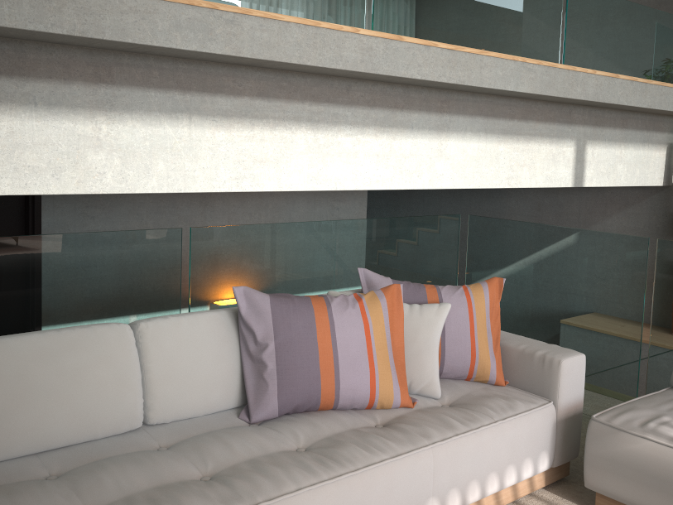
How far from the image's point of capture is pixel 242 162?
11.0ft

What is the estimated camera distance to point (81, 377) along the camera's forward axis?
253cm

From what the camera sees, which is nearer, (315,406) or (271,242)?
(315,406)

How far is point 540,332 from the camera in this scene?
472 centimetres

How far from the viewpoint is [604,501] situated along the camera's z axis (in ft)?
9.62

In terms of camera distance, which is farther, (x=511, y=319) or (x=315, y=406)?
(x=511, y=319)

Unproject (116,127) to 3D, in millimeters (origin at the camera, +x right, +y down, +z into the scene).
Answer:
(-889, -507, 2957)

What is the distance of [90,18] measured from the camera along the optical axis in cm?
254

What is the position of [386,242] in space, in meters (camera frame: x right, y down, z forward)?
(0.33, -0.07, 4.71)

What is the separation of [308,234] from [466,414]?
5.66 ft

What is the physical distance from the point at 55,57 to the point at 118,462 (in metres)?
1.51

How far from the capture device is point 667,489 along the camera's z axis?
2679 mm

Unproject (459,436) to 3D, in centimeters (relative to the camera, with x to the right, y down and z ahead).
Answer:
(45, 67, 270)

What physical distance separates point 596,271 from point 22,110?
325 cm

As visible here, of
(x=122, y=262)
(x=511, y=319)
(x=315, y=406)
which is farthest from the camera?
(x=511, y=319)

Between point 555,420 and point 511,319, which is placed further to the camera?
point 511,319

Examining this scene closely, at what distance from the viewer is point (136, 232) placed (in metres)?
3.62

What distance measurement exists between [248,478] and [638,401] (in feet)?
5.73

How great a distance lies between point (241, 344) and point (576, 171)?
313 centimetres

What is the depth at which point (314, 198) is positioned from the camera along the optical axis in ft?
18.9

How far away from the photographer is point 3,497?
6.98 ft

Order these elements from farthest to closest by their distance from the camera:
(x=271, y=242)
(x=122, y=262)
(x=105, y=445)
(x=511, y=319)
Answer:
(x=511, y=319), (x=271, y=242), (x=122, y=262), (x=105, y=445)

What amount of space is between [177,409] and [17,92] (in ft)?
4.29
